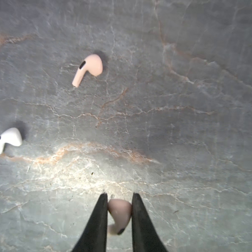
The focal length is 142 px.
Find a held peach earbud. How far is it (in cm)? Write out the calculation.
Location: (119, 210)
Edge pixels: (119, 234), (119, 199)
Apparent span = 234 - 199 = 35 px
Real span ≈ 2.2 cm
Depth = focal length * real span / apparent span = 142 * 2.2 / 35 = 8.9 cm
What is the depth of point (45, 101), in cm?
13.5
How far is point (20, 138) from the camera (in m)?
0.131
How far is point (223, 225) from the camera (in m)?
0.147
